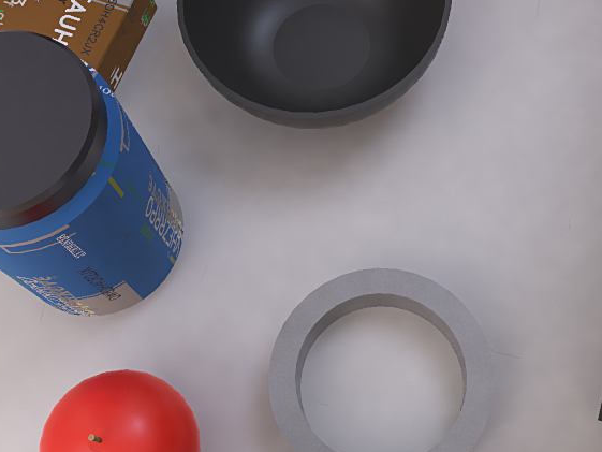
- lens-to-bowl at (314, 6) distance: 49.6 cm
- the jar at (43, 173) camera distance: 33.3 cm
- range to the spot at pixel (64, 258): 37.1 cm
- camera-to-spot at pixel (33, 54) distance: 35.0 cm
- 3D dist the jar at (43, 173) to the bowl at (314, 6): 21.6 cm
